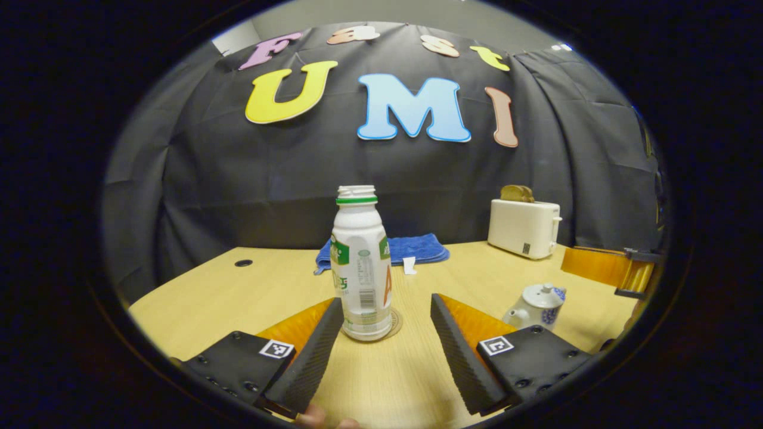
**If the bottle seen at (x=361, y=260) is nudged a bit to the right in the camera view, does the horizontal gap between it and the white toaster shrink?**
yes

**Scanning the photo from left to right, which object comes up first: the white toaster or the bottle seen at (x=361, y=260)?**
the bottle

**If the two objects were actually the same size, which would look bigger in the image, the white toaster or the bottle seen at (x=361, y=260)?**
the bottle

